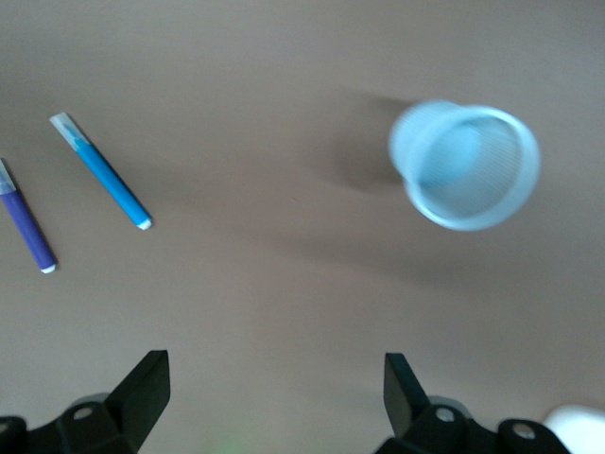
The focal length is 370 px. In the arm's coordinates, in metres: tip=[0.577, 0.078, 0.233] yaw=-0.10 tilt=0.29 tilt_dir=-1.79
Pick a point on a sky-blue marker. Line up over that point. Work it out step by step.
Sky-blue marker: at (61, 122)
Spot straight below the gripper: (299, 197)
Offset right in the picture ≈ -0.227 m
Offset up in the picture ≈ 0.078 m
Picture right, in the arm's axes = (cos(yaw), sin(yaw)) = (cos(-0.10), sin(-0.10)) = (0.995, -0.100)
Picture up, in the arm's axes = (-sin(yaw), cos(yaw)) = (0.100, 0.995)
Move = offset right × picture right + offset up × picture up = -0.227 × (0.995, -0.100) + 0.078 × (0.100, 0.995) = (-0.218, 0.100) m
Goal = tip + move = (0.577, 0.078) + (-0.218, 0.100) = (0.359, 0.178) m
Distance to move = √((-0.218)² + 0.100²) = 0.240 m
Lined up before moving (within 0.02 m)? 0.240 ≥ 0.02, so no
